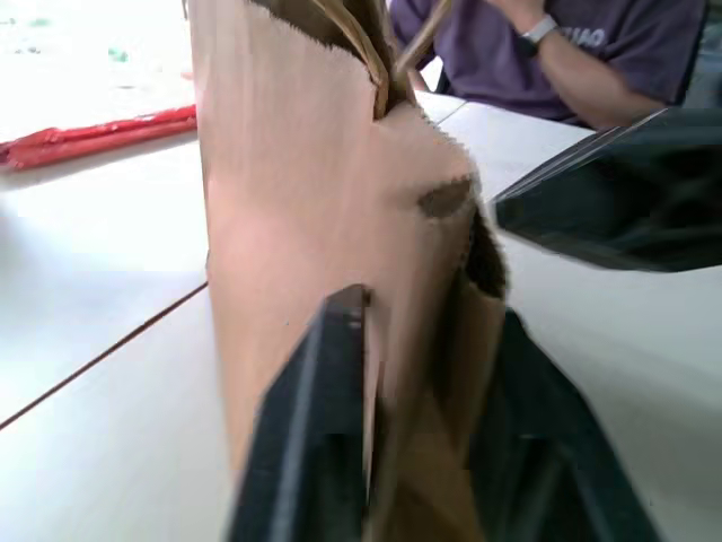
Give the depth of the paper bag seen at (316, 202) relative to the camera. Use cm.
10.9 cm or so.
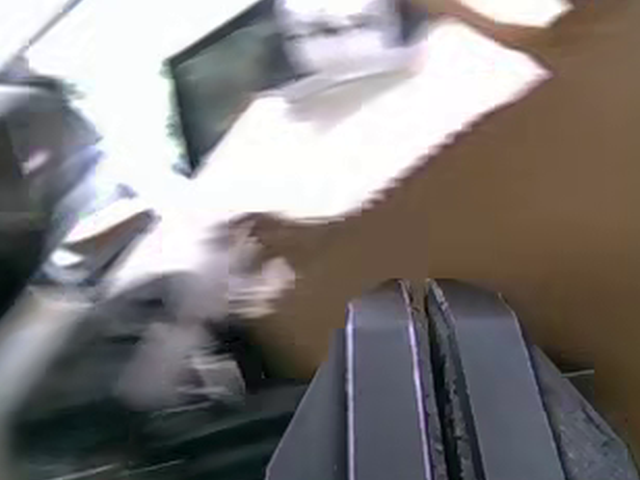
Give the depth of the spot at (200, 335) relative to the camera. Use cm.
14.8 cm or so.
